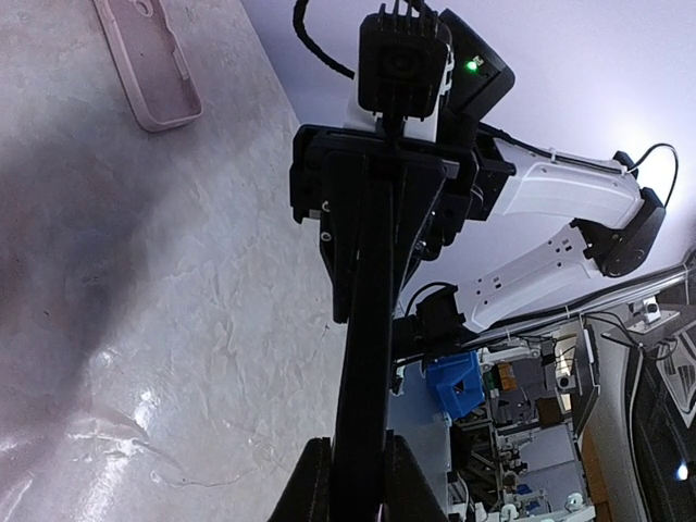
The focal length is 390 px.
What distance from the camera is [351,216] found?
172 millimetres

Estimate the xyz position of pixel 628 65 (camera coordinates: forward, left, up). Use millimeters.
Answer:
(476, -478, 336)

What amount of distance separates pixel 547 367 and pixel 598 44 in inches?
28.61

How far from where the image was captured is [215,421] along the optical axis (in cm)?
22.5

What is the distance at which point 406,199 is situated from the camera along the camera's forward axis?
0.175 m

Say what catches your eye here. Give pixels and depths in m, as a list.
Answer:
- pink phone case (148, 60): 0.240 m

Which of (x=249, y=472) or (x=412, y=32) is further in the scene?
(x=249, y=472)

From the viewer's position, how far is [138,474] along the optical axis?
0.511 feet

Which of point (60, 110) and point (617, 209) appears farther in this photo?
point (617, 209)

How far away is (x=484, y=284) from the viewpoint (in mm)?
519

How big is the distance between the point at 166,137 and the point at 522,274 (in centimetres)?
44.9

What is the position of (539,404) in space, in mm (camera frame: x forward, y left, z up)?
(3396, -1935, -1442)

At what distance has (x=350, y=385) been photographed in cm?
9.0

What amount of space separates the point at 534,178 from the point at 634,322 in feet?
2.313

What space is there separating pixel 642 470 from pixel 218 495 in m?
5.620

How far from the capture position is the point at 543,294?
47.5 cm

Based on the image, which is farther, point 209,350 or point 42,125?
point 209,350

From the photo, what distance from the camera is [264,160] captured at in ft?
1.330
